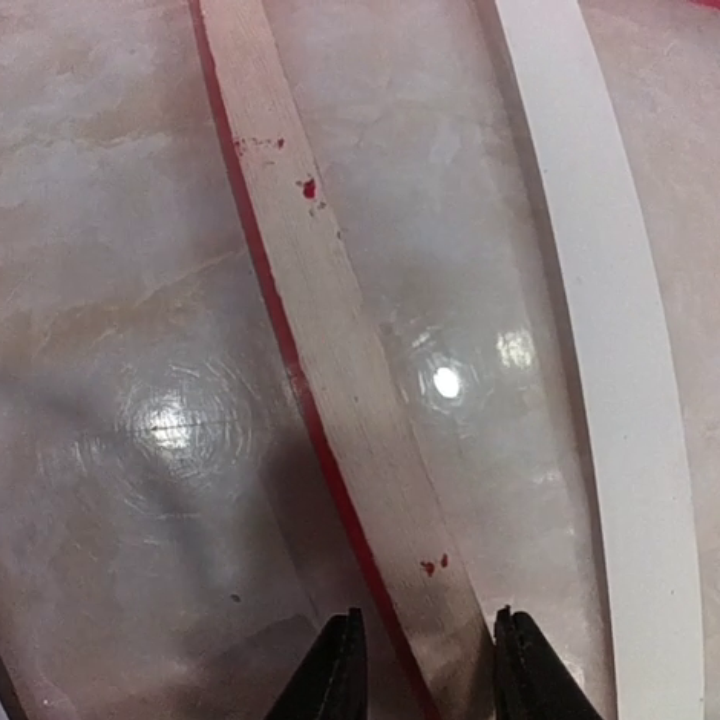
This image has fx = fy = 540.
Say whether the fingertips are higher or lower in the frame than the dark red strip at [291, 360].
Lower
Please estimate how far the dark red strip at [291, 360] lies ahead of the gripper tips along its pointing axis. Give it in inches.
1.6 inches
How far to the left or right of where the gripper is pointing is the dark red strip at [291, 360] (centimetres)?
Left: 2.9 centimetres
